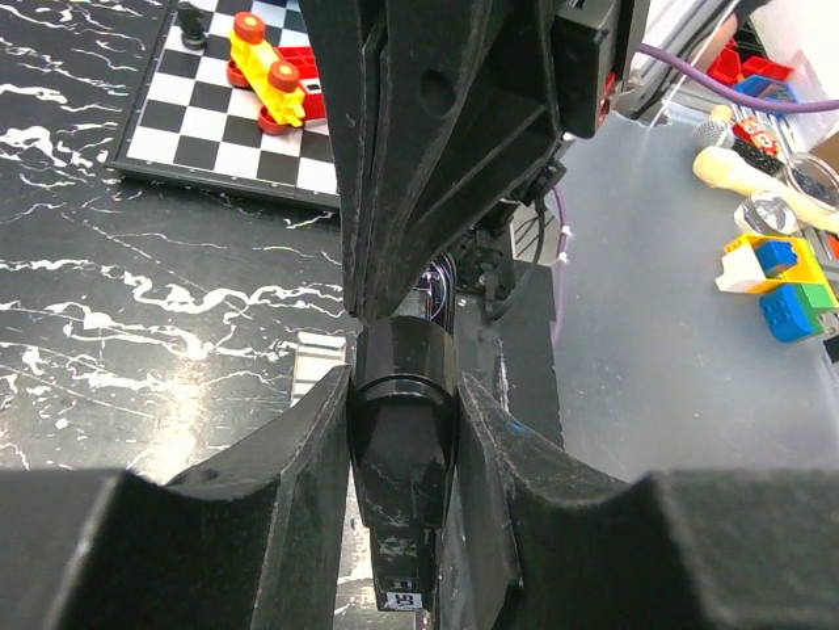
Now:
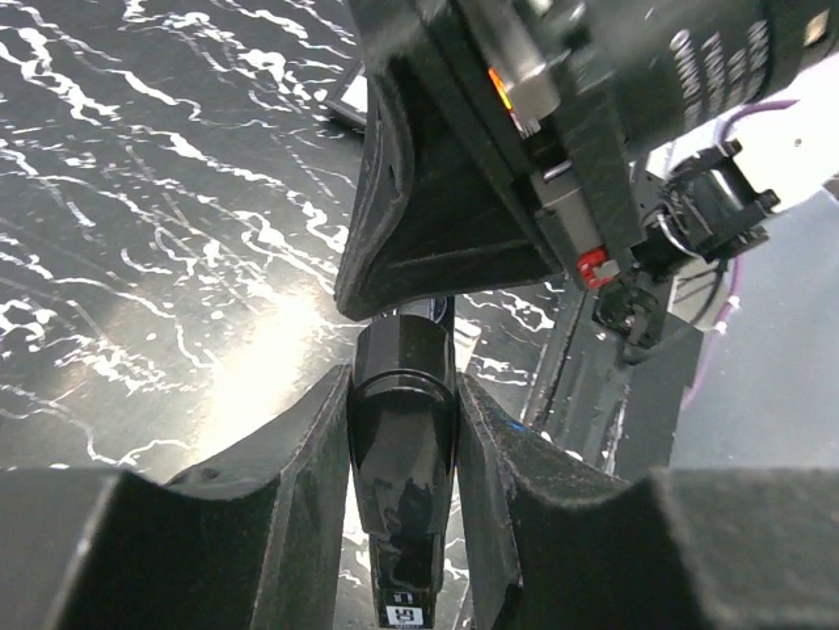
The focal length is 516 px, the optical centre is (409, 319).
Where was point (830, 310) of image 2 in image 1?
[646, 211]
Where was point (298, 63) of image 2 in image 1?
[66, 131]
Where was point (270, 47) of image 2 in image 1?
[28, 122]
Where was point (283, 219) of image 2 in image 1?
[104, 298]
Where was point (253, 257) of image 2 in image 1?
[84, 349]
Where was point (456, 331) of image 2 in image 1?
[323, 348]
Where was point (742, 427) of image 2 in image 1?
[608, 338]
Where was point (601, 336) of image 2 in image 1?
[462, 303]
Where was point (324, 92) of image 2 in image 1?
[105, 153]
